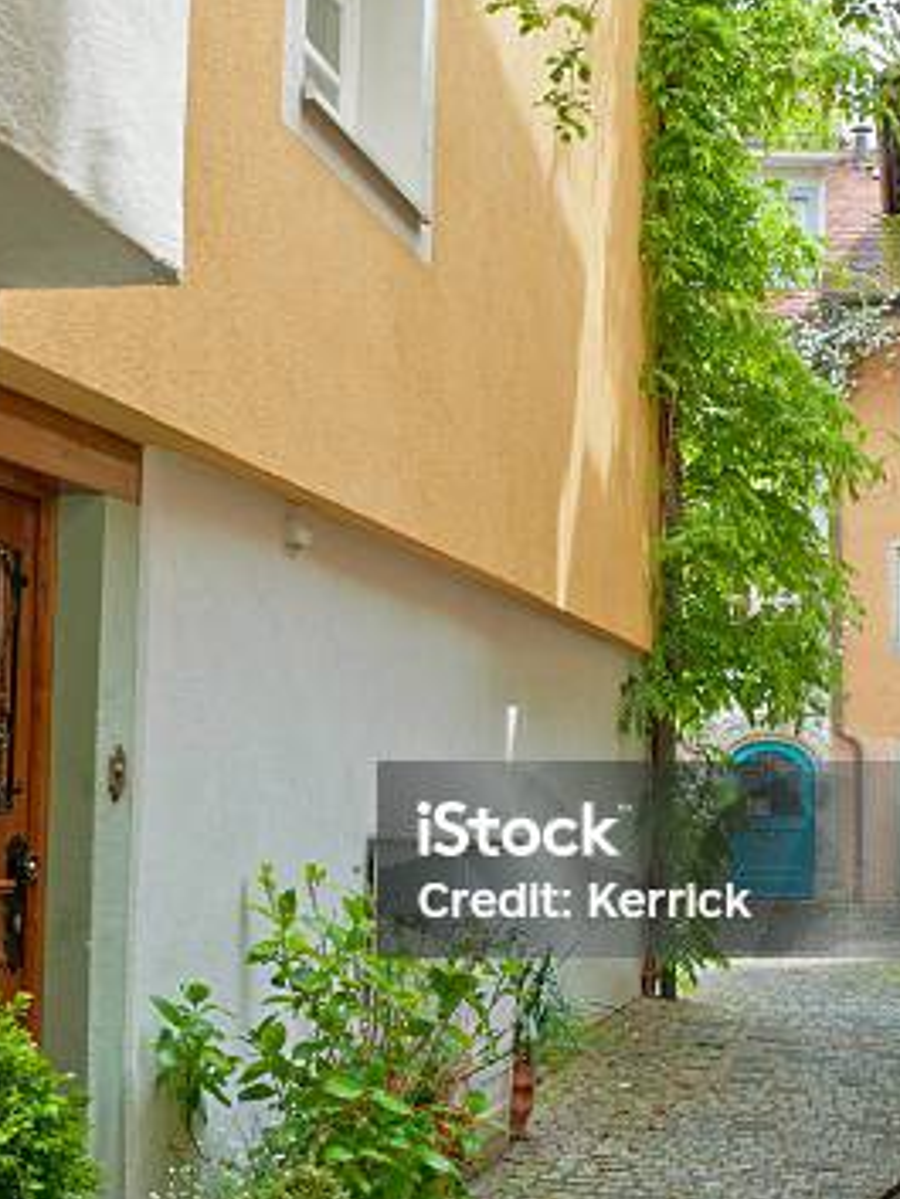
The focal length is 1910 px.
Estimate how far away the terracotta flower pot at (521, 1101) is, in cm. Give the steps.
Edges: (524, 1052), (519, 1139)
Real span ≈ 37.9 cm
Span in the image = sqrt((524 - 519)^2 + (1139 - 1052)^2) = 87 px
Depth = focal length * real span / span in the image = 1910 * 37.9 / 87 = 832.1 cm
